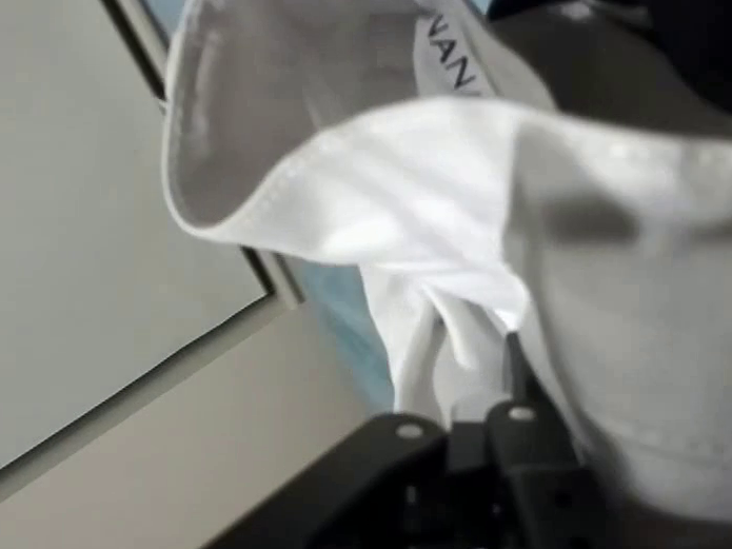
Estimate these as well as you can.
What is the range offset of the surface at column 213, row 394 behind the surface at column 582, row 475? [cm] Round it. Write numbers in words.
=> One hundred fifty-three centimetres
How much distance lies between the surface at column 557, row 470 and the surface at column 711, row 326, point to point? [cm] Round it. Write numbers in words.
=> Three centimetres
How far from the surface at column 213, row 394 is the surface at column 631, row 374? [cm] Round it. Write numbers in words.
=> One hundred fifty-nine centimetres
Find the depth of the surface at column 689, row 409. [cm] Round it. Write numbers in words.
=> Ten centimetres
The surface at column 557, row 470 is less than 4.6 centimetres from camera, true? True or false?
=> False
